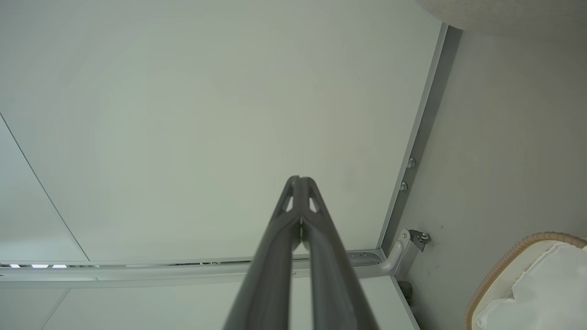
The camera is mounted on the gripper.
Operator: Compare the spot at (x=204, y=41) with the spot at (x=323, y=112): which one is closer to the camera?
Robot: The spot at (x=204, y=41)
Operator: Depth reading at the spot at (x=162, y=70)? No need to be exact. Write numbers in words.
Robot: Fifty-four centimetres
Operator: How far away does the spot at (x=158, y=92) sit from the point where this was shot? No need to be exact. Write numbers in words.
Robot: Fifty-seven centimetres
